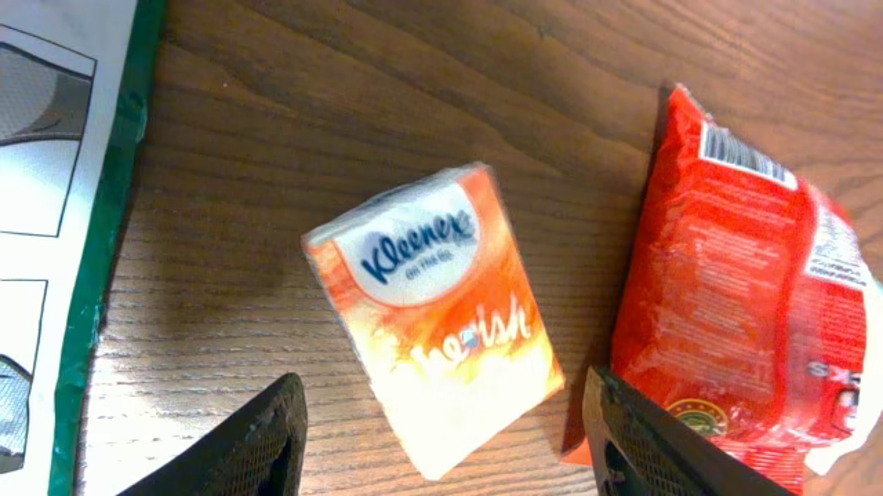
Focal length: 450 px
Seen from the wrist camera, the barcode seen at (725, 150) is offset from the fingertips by 11.6 cm right.
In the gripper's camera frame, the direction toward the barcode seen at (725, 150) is up.
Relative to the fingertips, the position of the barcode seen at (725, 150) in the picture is higher.
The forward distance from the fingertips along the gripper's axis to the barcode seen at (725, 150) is 11.0 cm.
